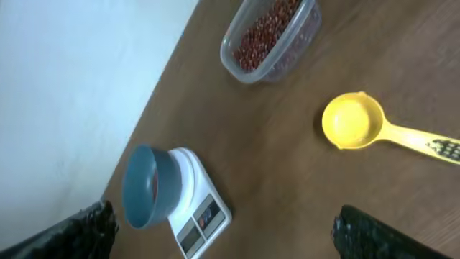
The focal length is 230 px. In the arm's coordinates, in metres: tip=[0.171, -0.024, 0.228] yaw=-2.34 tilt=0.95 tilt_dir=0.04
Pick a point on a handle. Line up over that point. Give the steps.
Handle: pixel (440, 147)
Where the gripper would land: (380, 186)
Gap right in the image ≈ 0.056 m
Gap up in the image ≈ 0.042 m
Image right, in the arm's axes = (cos(yaw), sin(yaw)) = (cos(-2.34), sin(-2.34)) = (-0.696, -0.718)
Image up, in the arm's axes = (-sin(yaw), cos(yaw)) = (0.718, -0.696)
Move = gap right × image right + gap up × image up = 0.056 × (-0.696, -0.718) + 0.042 × (0.718, -0.696) = (-0.009, -0.069) m
New position = tip + move = (0.171, -0.024) + (-0.009, -0.069) = (0.162, -0.093) m
Length of the move = √((-0.009)² + (-0.069)²) = 0.070 m
Lined up already (within 0.02 m)? 0.070 ≥ 0.02, so no
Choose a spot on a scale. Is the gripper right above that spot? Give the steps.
Scale: pixel (200, 216)
Where the gripper would land: (380, 186)
Gap right in the image ≈ -0.297 m
Gap up in the image ≈ -0.072 m
Image right, in the arm's axes = (cos(yaw), sin(yaw)) = (cos(-2.34), sin(-2.34)) = (-0.696, -0.718)
Image up, in the arm's axes = (-sin(yaw), cos(yaw)) = (0.718, -0.696)
Move = gap right × image right + gap up × image up = -0.297 × (-0.696, -0.718) + (-0.072) × (0.718, -0.696) = (0.155, 0.263) m
New position = tip + move = (0.171, -0.024) + (0.155, 0.263) = (0.326, 0.239) m
Length of the move = √(0.155² + 0.263²) = 0.305 m
Lined up (within 0.02 m)? 0.305 ≥ 0.02, so no
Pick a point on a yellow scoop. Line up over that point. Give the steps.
Yellow scoop: pixel (356, 126)
Where the gripper would land: (380, 186)
Gap right in the image ≈ -0.017 m
Gap up in the image ≈ 0.071 m
Image right, in the arm's axes = (cos(yaw), sin(yaw)) = (cos(-2.34), sin(-2.34)) = (-0.696, -0.718)
Image up, in the arm's axes = (-sin(yaw), cos(yaw)) = (0.718, -0.696)
Move = gap right × image right + gap up × image up = -0.017 × (-0.696, -0.718) + 0.071 × (0.718, -0.696) = (0.063, -0.037) m
New position = tip + move = (0.171, -0.024) + (0.063, -0.037) = (0.234, -0.061) m
Length of the move = √(0.063² + (-0.037)²) = 0.073 m
Lined up already (within 0.02 m)? 0.073 ≥ 0.02, so no
